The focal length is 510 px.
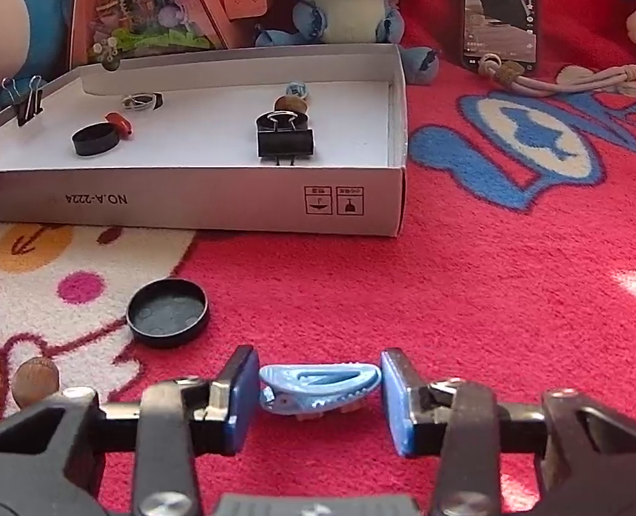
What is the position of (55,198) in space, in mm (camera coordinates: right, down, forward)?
(-138, -30, 245)

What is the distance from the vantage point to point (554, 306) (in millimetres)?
192

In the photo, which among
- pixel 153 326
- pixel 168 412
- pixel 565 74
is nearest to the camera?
pixel 168 412

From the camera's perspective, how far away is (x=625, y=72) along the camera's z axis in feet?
1.26

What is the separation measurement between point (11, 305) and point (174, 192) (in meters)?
0.10

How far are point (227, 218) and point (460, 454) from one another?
0.19 metres

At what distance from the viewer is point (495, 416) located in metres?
0.08

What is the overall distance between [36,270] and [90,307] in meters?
0.05

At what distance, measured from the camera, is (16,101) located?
1.142 ft

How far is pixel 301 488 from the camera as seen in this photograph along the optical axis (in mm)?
142

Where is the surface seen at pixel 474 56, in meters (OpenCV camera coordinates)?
(0.149, -0.190, 0.447)

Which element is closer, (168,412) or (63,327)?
(168,412)

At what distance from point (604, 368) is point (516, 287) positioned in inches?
2.09

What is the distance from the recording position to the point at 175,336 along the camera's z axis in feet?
0.61

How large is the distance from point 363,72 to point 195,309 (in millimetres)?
279

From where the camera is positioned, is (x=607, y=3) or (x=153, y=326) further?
(x=607, y=3)

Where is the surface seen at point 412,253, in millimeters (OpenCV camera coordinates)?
(42, -2, 226)

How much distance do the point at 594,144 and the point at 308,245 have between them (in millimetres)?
205

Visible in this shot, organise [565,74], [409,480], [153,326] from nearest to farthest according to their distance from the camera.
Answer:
[409,480] < [153,326] < [565,74]

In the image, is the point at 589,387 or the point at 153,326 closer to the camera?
the point at 589,387

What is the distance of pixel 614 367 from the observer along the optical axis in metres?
0.16

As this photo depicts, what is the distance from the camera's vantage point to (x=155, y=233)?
0.25 metres

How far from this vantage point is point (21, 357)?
0.18 meters
